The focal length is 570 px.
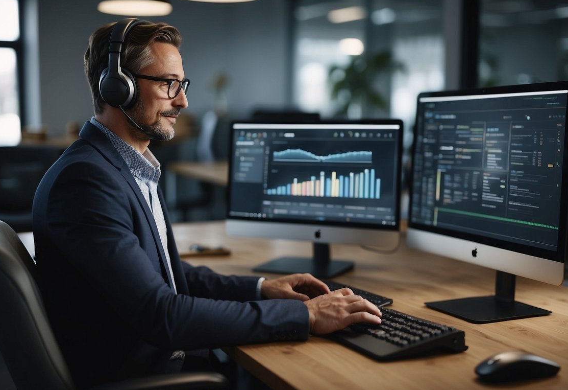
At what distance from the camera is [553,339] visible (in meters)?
1.20

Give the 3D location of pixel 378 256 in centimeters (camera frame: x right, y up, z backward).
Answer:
(33, -21, -198)

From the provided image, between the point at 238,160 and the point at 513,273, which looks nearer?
the point at 513,273

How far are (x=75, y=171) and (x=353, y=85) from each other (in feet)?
14.0

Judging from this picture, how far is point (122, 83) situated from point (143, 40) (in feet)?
0.45

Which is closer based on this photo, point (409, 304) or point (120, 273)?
point (120, 273)

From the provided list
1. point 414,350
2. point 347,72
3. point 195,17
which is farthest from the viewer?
point 195,17

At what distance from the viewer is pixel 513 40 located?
388 centimetres

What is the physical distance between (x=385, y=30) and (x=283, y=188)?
12.8 ft

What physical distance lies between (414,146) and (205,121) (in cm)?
460

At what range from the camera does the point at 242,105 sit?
7147 mm

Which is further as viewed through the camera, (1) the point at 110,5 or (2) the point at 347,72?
(2) the point at 347,72

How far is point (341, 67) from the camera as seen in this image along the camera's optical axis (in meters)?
5.35

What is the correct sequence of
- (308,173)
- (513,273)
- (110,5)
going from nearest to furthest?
(513,273) < (308,173) < (110,5)

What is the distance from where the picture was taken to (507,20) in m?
3.91

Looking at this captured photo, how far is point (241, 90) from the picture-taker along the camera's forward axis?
7114 millimetres

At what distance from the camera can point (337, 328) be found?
1.20 metres

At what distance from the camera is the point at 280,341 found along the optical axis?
119cm

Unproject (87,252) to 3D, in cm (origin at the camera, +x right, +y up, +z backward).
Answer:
(-38, -11, -110)

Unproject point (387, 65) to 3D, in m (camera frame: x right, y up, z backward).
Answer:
(0.92, 1.16, -5.09)

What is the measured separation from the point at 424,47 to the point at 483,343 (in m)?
4.01

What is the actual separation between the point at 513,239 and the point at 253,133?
872mm

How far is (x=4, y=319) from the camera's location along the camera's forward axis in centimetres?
101
